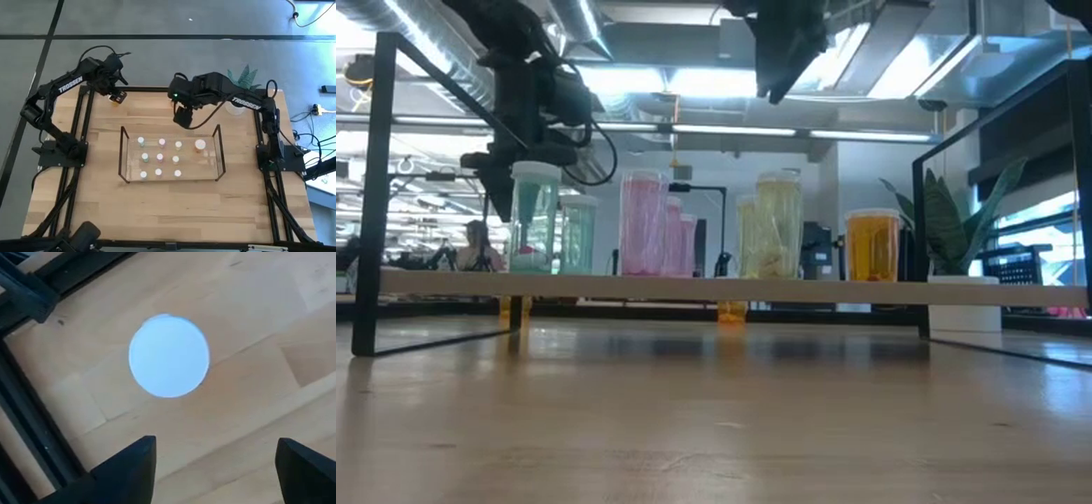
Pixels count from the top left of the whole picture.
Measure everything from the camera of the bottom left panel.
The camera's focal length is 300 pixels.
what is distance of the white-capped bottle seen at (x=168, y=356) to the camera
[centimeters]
17
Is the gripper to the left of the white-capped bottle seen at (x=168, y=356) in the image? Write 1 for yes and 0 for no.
0
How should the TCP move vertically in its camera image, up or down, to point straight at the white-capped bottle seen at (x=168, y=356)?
up
